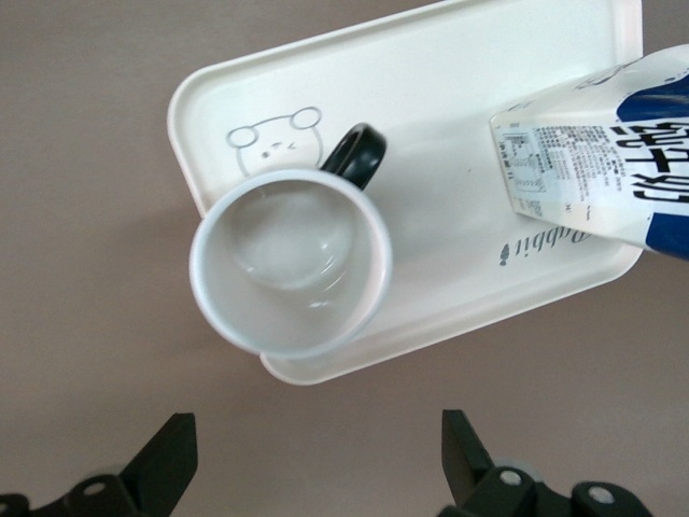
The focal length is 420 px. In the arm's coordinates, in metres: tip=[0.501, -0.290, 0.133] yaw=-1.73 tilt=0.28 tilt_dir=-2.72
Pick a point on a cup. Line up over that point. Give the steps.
Cup: pixel (291, 264)
Going straight down, the gripper lands at: (310, 350)
Offset right in the picture ~ -0.006 m
Offset up in the picture ~ 0.019 m
Picture right, in the arm's axes = (cos(yaw), sin(yaw)) = (cos(-1.73), sin(-1.73)) = (-0.159, -0.987)
Picture up, in the arm's axes = (-sin(yaw), cos(yaw)) = (0.987, -0.159)
Move = offset right * picture right + offset up * picture up = -0.006 * (-0.159, -0.987) + 0.019 * (0.987, -0.159) = (0.020, 0.003) m
Goal = tip + move = (0.501, -0.290) + (0.020, 0.003) = (0.521, -0.287) m
Distance to move = sqrt(0.020**2 + 0.003**2) = 0.02022 m
Lined up already (within 0.02 m)? 0.02022 >= 0.02, so no
